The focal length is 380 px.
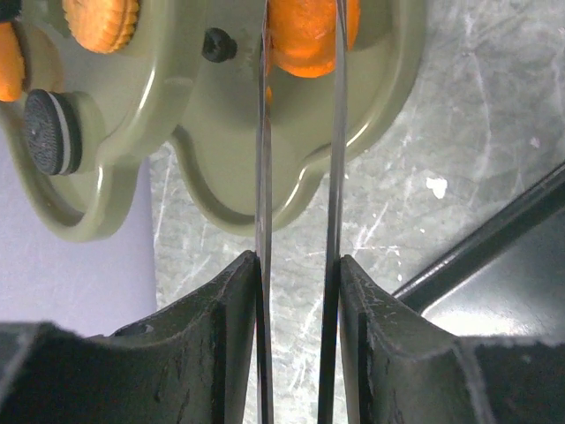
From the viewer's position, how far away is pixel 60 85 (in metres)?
0.22

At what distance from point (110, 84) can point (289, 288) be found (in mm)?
191

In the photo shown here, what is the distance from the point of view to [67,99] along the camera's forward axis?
217 mm

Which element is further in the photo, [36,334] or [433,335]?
[433,335]

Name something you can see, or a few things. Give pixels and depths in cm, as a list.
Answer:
- black sandwich cookie (53,132): 20.8 cm
- orange pastry (295,44): 15.4 cm

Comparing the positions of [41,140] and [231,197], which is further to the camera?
[231,197]

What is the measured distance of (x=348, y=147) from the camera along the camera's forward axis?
232 millimetres

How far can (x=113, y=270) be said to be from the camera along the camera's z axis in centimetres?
44.4

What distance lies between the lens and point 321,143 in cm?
25.2

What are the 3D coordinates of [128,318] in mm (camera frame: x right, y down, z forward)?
(-180, 125, 463)

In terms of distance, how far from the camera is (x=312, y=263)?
0.28 metres

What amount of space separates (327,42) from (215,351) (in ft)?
0.40

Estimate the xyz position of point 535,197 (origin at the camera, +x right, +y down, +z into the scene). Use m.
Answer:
(0.109, -0.006, 0.155)

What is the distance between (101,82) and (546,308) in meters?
0.24

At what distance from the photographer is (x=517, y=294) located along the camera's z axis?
0.18m

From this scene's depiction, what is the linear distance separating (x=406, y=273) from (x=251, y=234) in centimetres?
13.0

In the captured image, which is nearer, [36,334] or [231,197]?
[36,334]

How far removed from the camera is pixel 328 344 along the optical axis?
12.8cm
